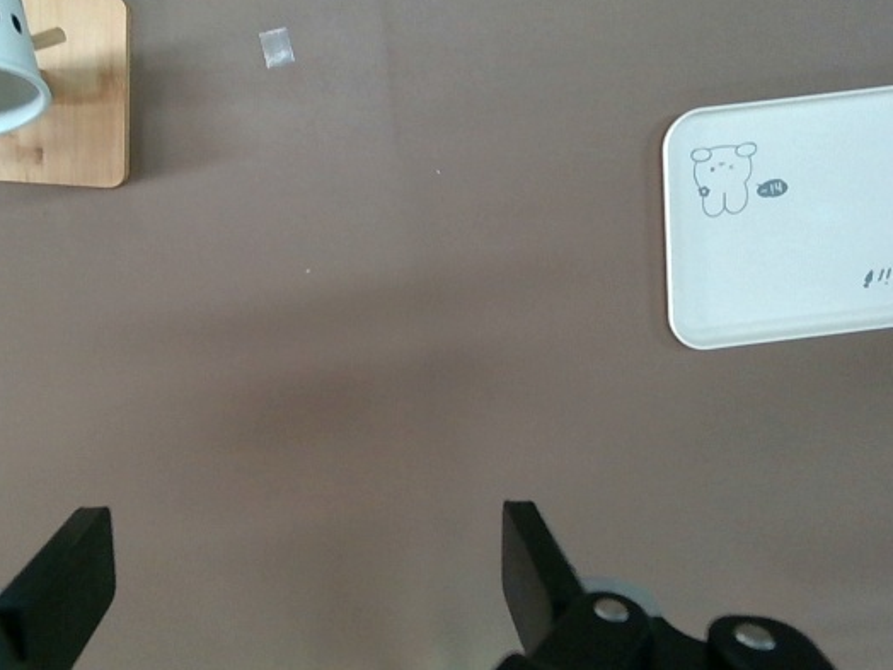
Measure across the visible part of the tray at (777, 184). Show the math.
True size ≈ 21.8 cm
Edge pixels: (776, 101), (785, 338)
Size in pixels = √((785 - 776)² + (338 - 101)²) = 237 px
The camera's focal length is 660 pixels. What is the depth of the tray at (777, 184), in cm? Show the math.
Distance from the camera = focal length × true size / size in pixels = 660 × 21.8 / 237 = 60.7 cm
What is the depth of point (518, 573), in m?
0.13
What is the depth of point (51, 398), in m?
0.61
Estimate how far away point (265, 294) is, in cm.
59.9
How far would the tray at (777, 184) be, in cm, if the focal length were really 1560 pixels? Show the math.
Distance from the camera = focal length × true size / size in pixels = 1560 × 21.8 / 237 = 143.5 cm
